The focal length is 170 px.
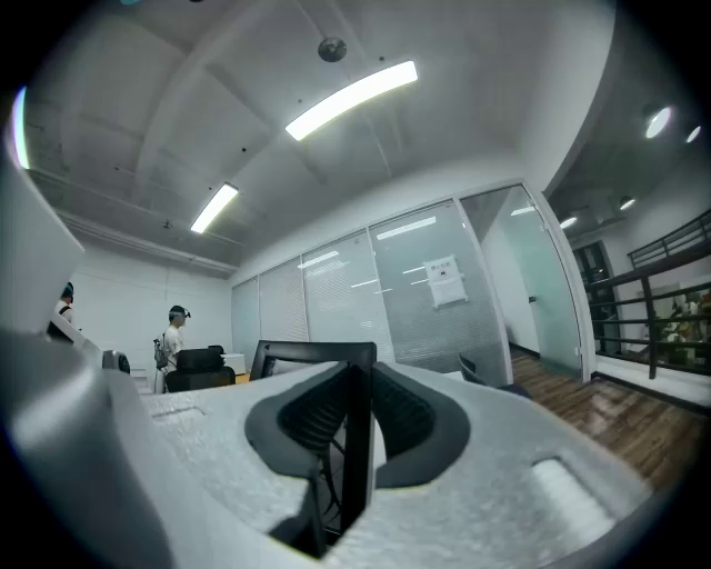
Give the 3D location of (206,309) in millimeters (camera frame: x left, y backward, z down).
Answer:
(3553, -3127, 654)

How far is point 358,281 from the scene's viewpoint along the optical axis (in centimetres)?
213.7

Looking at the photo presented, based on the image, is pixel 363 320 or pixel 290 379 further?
pixel 363 320

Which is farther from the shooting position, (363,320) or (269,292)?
(269,292)

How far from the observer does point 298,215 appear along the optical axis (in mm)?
2934

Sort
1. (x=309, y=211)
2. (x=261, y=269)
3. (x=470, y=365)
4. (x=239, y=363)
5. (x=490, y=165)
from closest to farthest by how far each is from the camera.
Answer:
(x=470, y=365) → (x=490, y=165) → (x=239, y=363) → (x=309, y=211) → (x=261, y=269)

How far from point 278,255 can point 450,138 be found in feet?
11.537

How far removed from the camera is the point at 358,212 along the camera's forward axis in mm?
2358

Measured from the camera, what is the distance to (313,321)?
231.6 centimetres

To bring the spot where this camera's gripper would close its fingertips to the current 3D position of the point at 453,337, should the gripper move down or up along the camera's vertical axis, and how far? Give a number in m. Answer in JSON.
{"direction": "down", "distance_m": 0.523}

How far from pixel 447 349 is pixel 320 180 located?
319.3 cm

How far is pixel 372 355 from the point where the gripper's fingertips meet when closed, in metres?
0.021

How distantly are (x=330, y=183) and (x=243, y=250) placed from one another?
8.775 feet

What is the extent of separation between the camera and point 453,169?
183.9 cm

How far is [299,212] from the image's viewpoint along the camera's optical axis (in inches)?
115.37

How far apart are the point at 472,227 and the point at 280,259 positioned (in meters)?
3.038

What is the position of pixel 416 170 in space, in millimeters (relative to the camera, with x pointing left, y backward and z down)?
(-830, -2077, -1584)

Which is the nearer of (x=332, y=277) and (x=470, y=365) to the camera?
(x=470, y=365)

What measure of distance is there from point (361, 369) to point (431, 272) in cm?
185.8

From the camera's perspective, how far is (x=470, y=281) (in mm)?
1584

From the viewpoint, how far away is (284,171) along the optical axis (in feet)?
8.188

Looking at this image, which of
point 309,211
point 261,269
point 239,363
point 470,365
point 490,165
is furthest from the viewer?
point 261,269

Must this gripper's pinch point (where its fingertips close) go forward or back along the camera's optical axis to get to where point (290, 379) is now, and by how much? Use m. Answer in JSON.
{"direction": "back", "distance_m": 0.031}

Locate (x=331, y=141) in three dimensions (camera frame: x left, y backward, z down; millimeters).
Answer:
(405, -2143, -2161)

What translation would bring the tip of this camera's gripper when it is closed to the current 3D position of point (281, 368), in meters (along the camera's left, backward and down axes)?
(0.060, -0.025, 0.024)

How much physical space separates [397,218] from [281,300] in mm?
2219

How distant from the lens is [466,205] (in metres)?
1.780
